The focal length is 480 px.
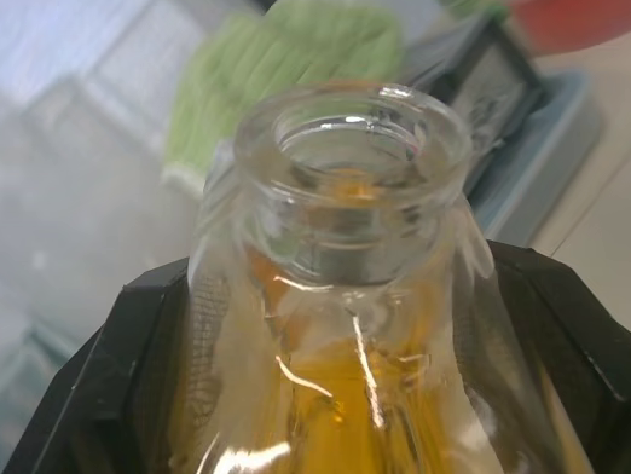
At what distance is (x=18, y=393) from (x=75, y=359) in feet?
0.901

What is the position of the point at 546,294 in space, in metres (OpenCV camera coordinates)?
(0.034, 0.008, 0.072)

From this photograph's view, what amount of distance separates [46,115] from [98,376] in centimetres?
43.0

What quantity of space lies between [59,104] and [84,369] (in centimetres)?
42.2

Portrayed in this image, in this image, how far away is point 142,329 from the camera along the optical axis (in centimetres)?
6.6

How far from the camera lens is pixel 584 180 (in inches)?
10.58

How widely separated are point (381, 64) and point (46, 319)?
289mm

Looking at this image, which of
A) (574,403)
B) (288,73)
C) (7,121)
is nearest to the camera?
(574,403)

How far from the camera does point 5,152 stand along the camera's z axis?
384 mm

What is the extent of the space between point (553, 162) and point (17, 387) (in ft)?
1.105

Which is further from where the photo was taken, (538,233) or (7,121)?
(7,121)

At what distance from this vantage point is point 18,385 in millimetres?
282

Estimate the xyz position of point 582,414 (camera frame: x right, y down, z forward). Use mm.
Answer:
(36, 24, 66)

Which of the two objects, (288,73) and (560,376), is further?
(288,73)

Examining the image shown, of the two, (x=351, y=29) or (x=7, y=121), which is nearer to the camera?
(x=351, y=29)

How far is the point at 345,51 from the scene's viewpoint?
0.862 ft

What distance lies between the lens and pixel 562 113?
0.268 metres

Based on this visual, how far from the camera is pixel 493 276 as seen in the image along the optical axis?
79 mm

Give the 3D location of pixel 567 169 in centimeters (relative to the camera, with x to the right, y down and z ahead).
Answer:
(13.8, -3.7, 26.4)

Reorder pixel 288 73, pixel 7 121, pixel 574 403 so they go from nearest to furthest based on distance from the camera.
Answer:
1. pixel 574 403
2. pixel 288 73
3. pixel 7 121

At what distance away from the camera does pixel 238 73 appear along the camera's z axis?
0.257 meters

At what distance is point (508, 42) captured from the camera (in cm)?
28.1
